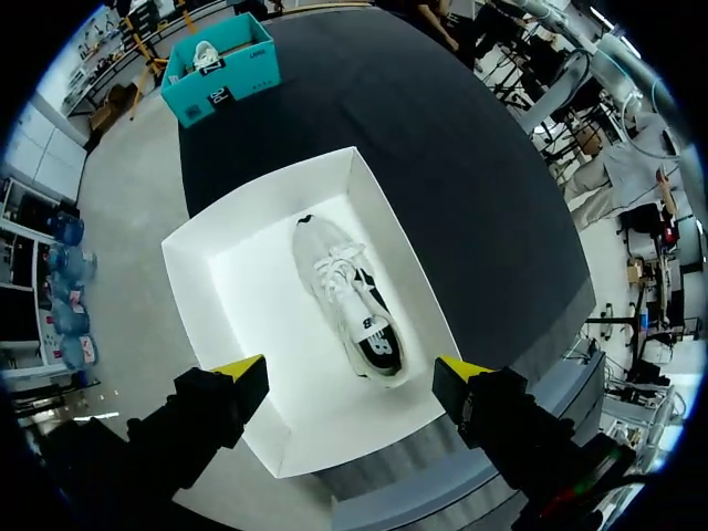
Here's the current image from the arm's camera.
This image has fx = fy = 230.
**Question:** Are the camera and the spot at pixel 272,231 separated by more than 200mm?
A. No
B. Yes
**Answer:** B. Yes

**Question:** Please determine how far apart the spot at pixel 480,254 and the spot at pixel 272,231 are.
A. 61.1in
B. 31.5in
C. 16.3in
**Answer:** C. 16.3in

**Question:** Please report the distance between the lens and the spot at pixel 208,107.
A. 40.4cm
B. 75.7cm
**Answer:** A. 40.4cm

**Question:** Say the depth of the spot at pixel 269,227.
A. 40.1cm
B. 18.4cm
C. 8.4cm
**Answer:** A. 40.1cm

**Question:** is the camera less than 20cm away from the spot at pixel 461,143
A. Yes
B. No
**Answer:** B. No

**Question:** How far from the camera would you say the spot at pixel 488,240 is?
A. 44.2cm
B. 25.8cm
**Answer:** A. 44.2cm

